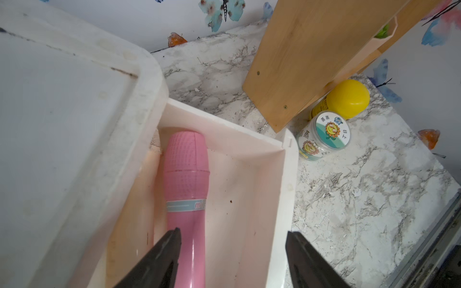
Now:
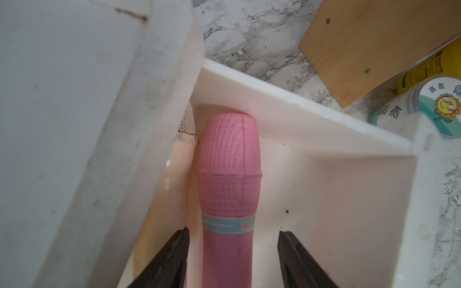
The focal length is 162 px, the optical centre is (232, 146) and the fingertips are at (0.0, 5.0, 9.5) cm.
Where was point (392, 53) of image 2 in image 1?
[295, 97]
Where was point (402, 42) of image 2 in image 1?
[298, 90]
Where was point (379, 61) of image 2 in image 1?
[290, 101]
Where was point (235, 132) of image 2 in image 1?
[189, 143]
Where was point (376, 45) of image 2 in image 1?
[286, 91]
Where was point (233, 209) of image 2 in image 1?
[189, 193]
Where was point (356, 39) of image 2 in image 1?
[275, 87]
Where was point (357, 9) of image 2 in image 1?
[273, 69]
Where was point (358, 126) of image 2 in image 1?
[256, 135]
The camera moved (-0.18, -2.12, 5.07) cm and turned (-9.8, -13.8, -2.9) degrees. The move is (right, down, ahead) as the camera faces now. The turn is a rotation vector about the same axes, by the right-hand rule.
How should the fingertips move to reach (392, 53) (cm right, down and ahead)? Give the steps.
Match in image 1: (295, 97)
Lens distortion: small
With the camera's turn undone = (295, 97) rotated by (9.8, 13.8, 2.9) degrees = (357, 60)
Parallax in x = 357 - 392 = -35 px
Pixels from centre = 357 - 232 = 125 px
Depth = (focal length · move right - pixels from centre · move ahead) / parallax = (162 · (-0.18) - 125 · 5.07) / (-35) = (-29.16 - 633.75) / (-35) = -662.91 / (-35) = 18.9 cm
Right of the camera ≈ 18.8 cm
Down from the camera ≈ -10.3 cm
Offset = (right, down, depth) - fingertips = (18.8, -10.3, 18.9) - (0.0, 5.0, 9.5) = (18.8, -15.3, 9.4) cm
If I closed now, would that point be between the fingertips? no
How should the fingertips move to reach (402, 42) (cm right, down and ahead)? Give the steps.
Match in image 1: (298, 90)
Lens distortion: small
With the camera's turn undone = (298, 90) rotated by (9.8, 13.8, 2.9) degrees = (363, 50)
Parallax in x = 363 - 402 = -39 px
Pixels from centre = 363 - 232 = 131 px
Depth = (focal length · move right - pixels from centre · move ahead) / parallax = (162 · (-0.18) - 131 · 5.07) / (-39) = (-29.16 - 664.17) / (-39) = -693.33 / (-39) = 17.8 cm
Right of the camera ≈ 18.8 cm
Down from the camera ≈ -10.9 cm
Offset = (right, down, depth) - fingertips = (18.8, -10.9, 17.8) - (0.0, 5.0, 9.5) = (18.8, -15.9, 8.3) cm
If I closed now, would that point be between the fingertips? no
